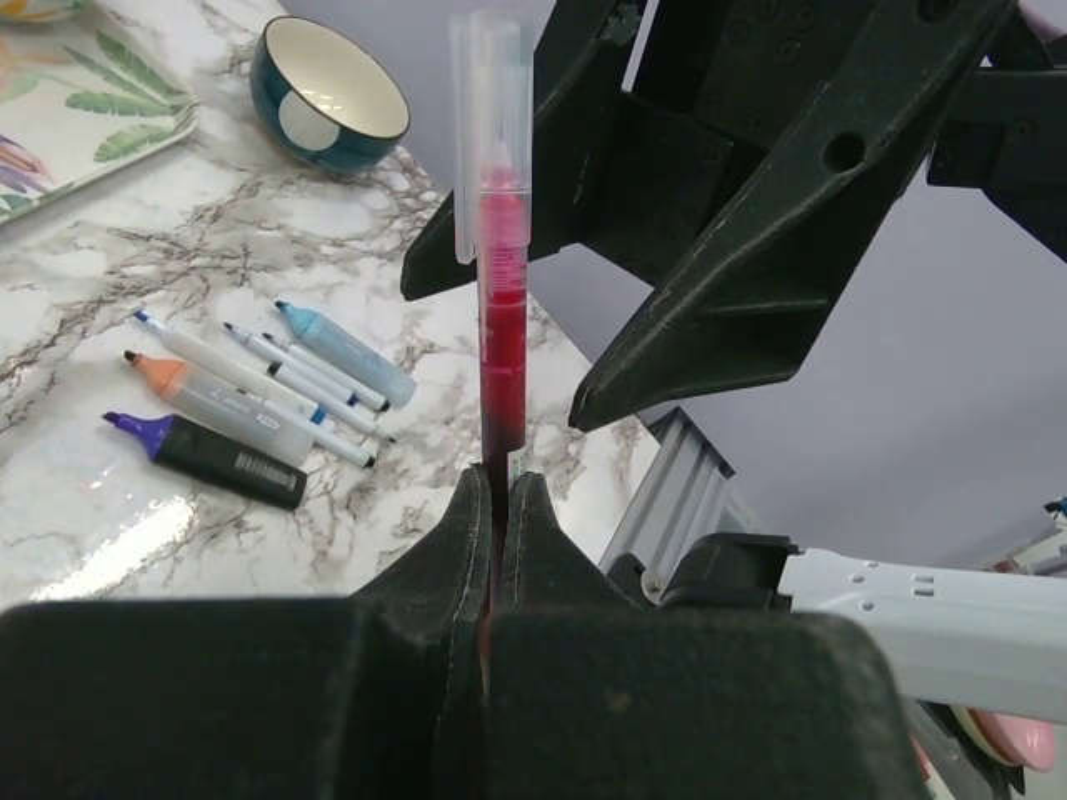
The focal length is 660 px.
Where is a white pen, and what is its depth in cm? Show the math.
Position in the image: (287, 375)
Opposite edges: (269, 367), (394, 440)
Apparent span = sqrt((394 - 269)^2 + (440 - 367)^2) = 145 px
Actual span: about 8.7 cm
Distance = focal length * actual span / apparent span = 660 * 8.7 / 145 = 39.6 cm
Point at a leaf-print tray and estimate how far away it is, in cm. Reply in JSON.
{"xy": [90, 104], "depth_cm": 39.0}
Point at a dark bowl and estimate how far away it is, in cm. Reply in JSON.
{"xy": [330, 134], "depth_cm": 44.9}
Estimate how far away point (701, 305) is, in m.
0.14
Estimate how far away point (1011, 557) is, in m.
0.60
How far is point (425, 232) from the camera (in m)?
0.16
